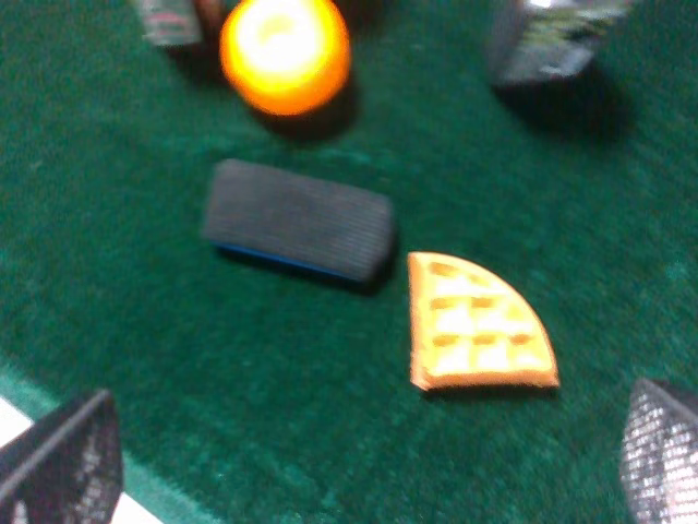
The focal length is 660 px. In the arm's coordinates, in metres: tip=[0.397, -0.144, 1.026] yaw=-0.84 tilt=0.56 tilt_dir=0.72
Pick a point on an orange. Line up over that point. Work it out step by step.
Orange: at (285, 48)
Spot straight below the gripper: (352, 394)
Error right in the image ~ -0.039 m
Error up in the image ~ 0.208 m
Image right, in the arm's axes = (cos(yaw), sin(yaw)) = (cos(-0.84), sin(-0.84)) = (0.667, -0.745)
Image up, in the arm's axes = (-sin(yaw), cos(yaw)) = (0.745, 0.667)
Move = error right * image right + error up * image up = -0.039 * (0.667, -0.745) + 0.208 * (0.745, 0.667) = (0.129, 0.168) m
New position = tip + move = (0.397, -0.144) + (0.129, 0.168) = (0.526, 0.024) m
Length of the move = sqrt(0.129**2 + 0.168**2) = 0.212 m
Lined up already (within 0.02 m)? 0.212 >= 0.02, so no
